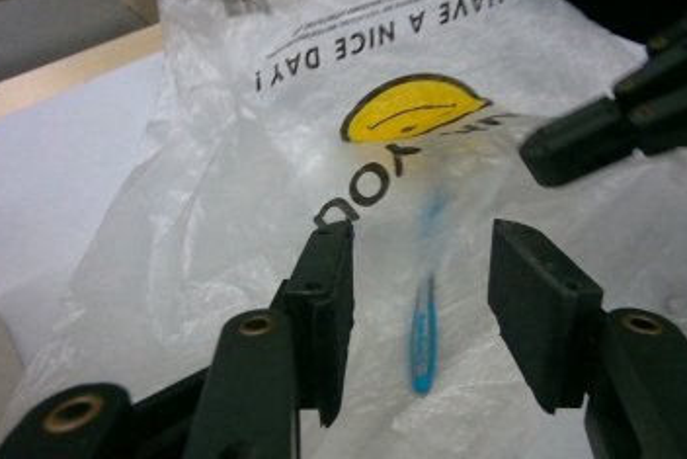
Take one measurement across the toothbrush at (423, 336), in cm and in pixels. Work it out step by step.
Real size ≈ 6.2 cm
Endpoints: (423, 282), (423, 393)
Apparent size = 393 - 282 = 111 px
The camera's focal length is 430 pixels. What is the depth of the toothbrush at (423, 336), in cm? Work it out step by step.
Depth = focal length * real size / apparent size = 430 * 6.2 / 111 = 24.0 cm
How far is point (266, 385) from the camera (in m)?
0.06
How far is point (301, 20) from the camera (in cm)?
31.3
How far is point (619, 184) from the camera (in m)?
0.30
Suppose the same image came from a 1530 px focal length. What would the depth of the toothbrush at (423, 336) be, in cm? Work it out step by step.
Depth = focal length * real size / apparent size = 1530 * 6.2 / 111 = 85.5 cm
